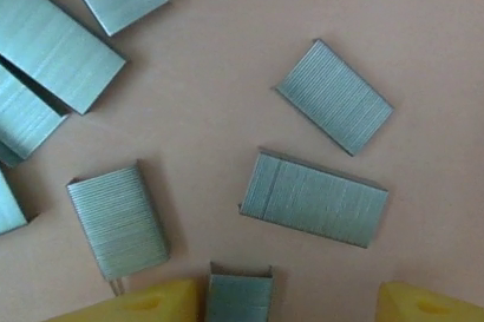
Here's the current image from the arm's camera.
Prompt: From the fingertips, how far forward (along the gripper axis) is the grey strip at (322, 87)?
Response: 1.1 cm.

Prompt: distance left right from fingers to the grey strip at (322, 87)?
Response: Right: 0.6 cm.

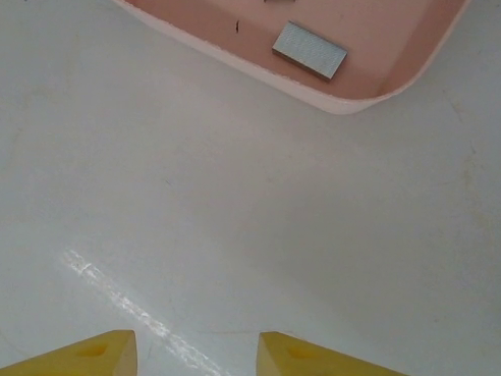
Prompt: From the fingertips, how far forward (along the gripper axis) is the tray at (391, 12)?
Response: 10.3 cm.

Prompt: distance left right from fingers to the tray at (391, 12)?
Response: Right: 7.5 cm.

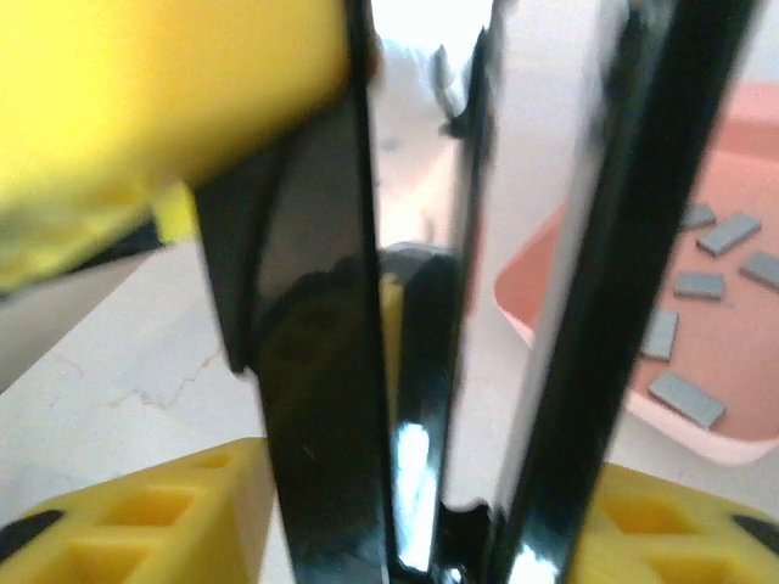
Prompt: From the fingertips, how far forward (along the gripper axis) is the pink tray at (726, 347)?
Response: 11.3 cm.

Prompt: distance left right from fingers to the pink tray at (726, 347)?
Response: Right: 15.1 cm.

